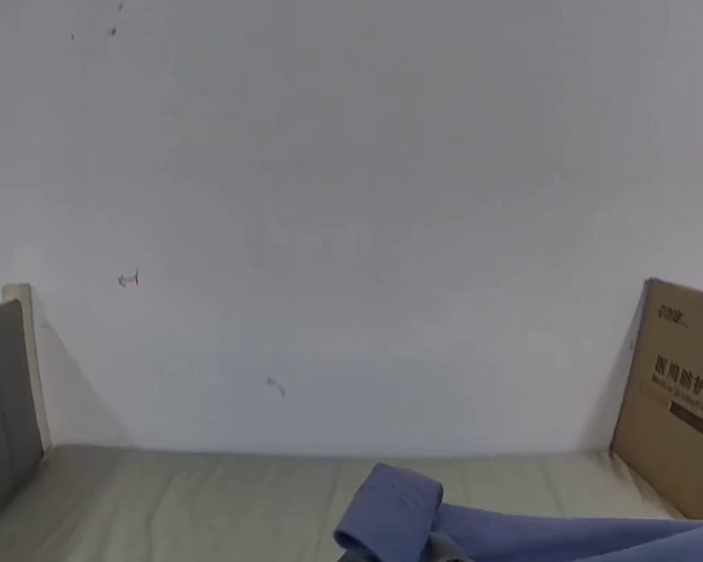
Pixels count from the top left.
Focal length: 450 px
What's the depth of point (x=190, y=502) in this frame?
The estimated depth of point (x=190, y=502) from the camera is 774mm.
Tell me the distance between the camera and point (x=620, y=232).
The scene depth at point (x=620, y=232) is 1011mm.
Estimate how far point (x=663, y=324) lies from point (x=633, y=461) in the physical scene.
The direct distance between point (x=633, y=461) and point (x=663, y=324) works out to 379mm.
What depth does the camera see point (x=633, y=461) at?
The z-distance from the camera to point (x=633, y=461) is 979mm.
